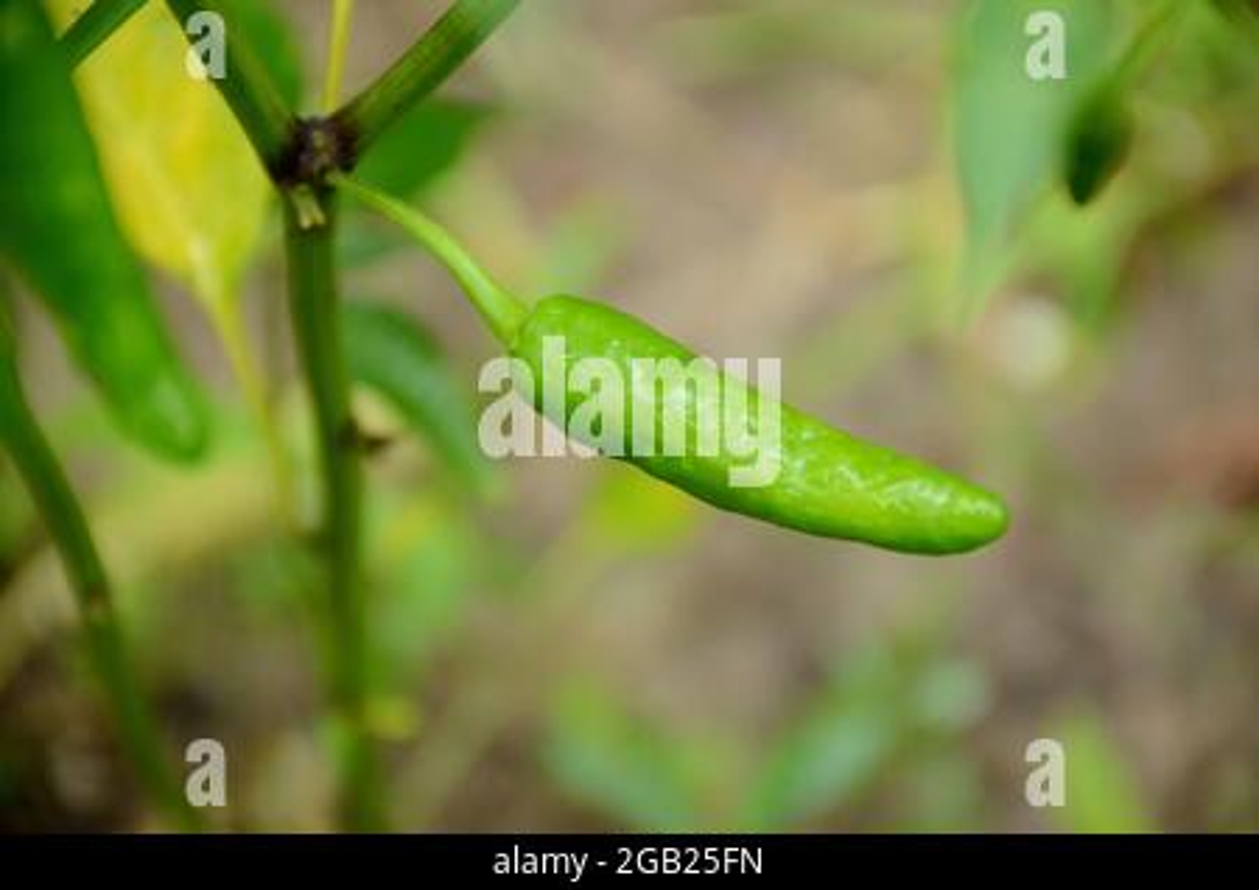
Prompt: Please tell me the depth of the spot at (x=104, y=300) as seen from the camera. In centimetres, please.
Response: The spot at (x=104, y=300) sits 31.8 centimeters from the camera.

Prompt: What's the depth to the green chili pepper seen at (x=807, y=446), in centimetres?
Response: The camera sees the green chili pepper seen at (x=807, y=446) at a depth of 30.6 centimeters.

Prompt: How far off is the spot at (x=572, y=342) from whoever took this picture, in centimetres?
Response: The camera is separated from the spot at (x=572, y=342) by 30.6 centimeters.

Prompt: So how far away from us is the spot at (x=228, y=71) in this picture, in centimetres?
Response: The spot at (x=228, y=71) sits 31.3 centimeters from the camera.

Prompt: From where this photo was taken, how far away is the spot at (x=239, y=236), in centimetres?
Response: As far as I can tell, the spot at (x=239, y=236) is 40.1 centimeters from the camera.

